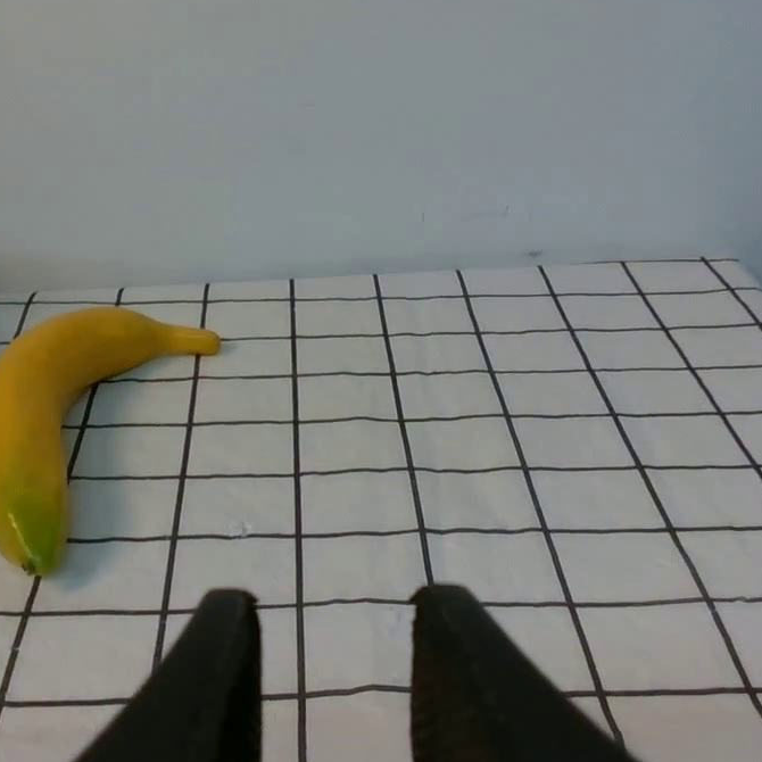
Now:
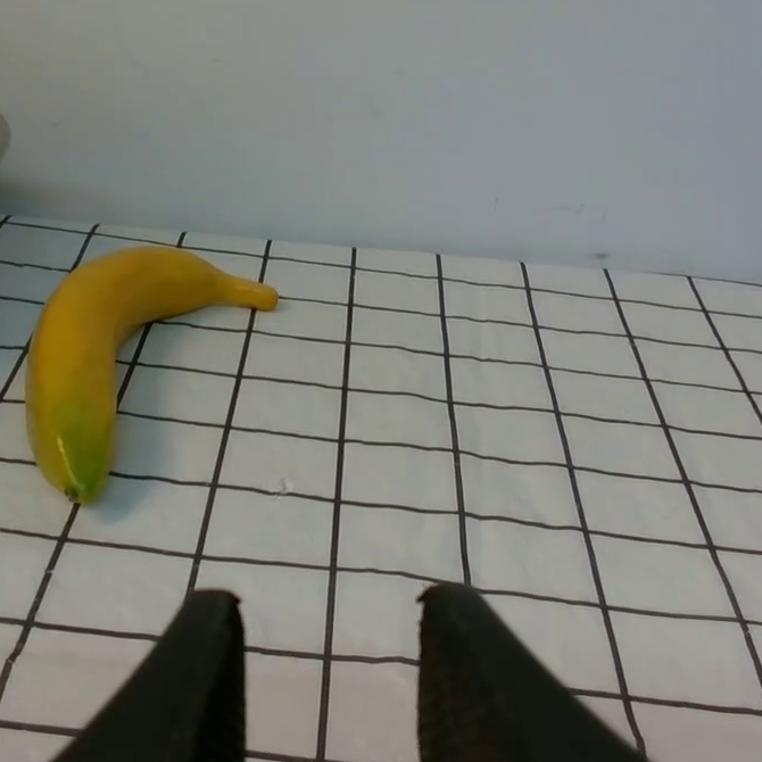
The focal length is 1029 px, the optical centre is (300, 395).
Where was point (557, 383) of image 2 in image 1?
[505, 386]
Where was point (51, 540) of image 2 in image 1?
[15, 617]
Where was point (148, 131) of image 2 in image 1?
[72, 194]
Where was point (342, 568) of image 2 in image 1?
[309, 602]
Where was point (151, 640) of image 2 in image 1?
[124, 704]
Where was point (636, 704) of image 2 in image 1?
[611, 699]
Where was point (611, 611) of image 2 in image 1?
[578, 608]
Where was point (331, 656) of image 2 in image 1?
[305, 694]
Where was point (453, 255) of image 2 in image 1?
[389, 273]
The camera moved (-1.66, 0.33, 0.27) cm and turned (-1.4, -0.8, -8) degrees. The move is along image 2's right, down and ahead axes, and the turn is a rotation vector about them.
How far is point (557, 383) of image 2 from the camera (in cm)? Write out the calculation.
In image 1: (505, 386)
Lens distortion: small
Without the rotation = (505, 386) rotated by (1.4, 0.8, 8) degrees = (521, 391)
Shift in x = 521 - 557 = -36 px
Pixels from centre = 521 - 300 = 221 px
Depth = (focal length · move right - pixels from centre · move ahead) / shift = (1029 · (-1.66) - 221 · 0.27) / (-36) = (-1708.14 - 59.67) / (-36) = -1767.81 / (-36) = 49.1 cm
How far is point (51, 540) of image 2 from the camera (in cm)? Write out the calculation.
In image 1: (15, 617)
Lens distortion: small
Without the rotation = (15, 617) rotated by (1.4, 0.8, 8) degrees = (6, 550)
Shift in x = 6 - 51 = -45 px
Pixels from centre = 6 - 300 = -294 px
Depth = (focal length · move right - pixels from centre · move ahead) / shift = (1029 · (-1.66) - (-294) · 0.27) / (-45) = (-1708.14 - (-79.38)) / (-45) = -1628.76 / (-45) = 36.2 cm
